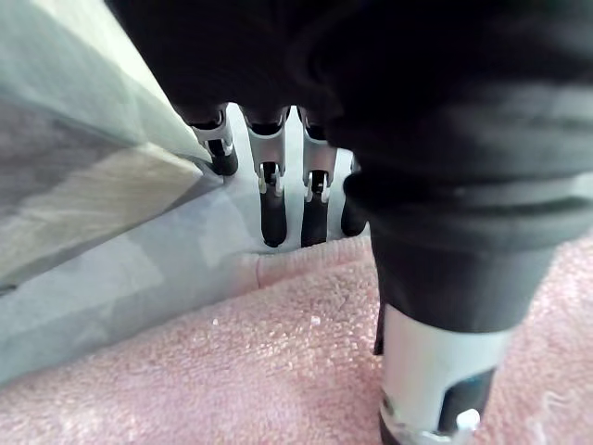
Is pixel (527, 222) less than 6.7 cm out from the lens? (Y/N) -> Y.
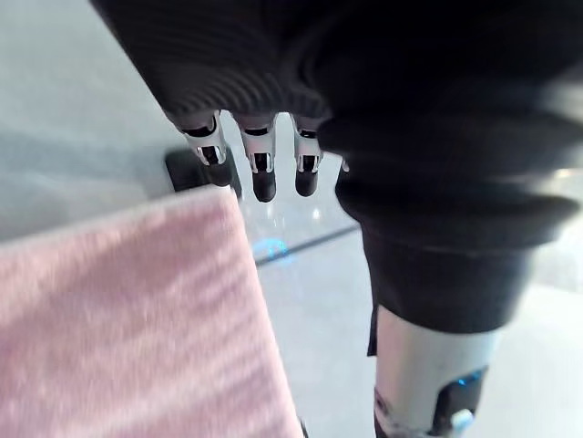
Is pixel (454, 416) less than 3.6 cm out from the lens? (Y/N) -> N.
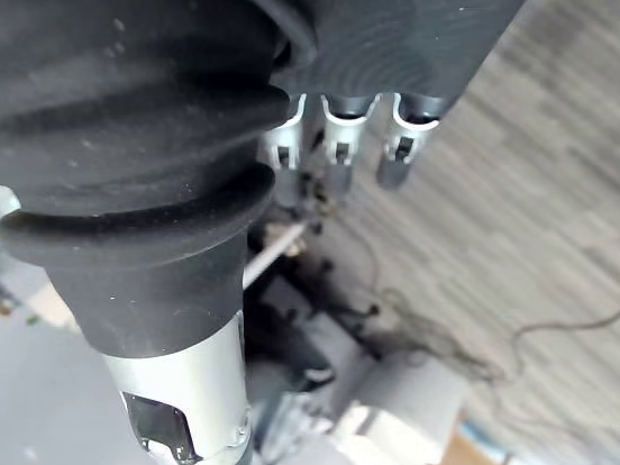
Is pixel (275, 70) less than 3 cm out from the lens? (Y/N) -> N.
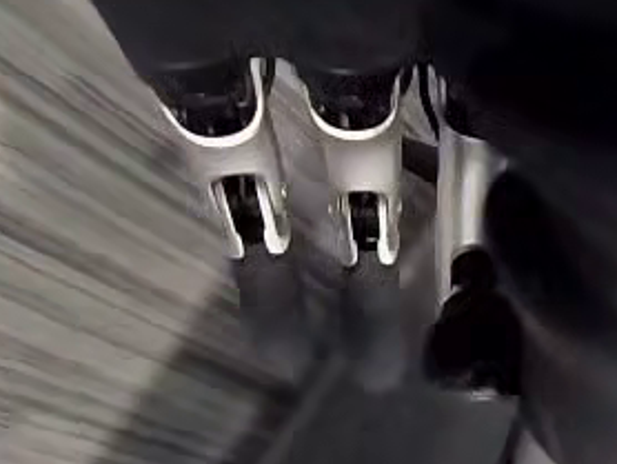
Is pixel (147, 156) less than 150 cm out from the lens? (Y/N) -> Y.
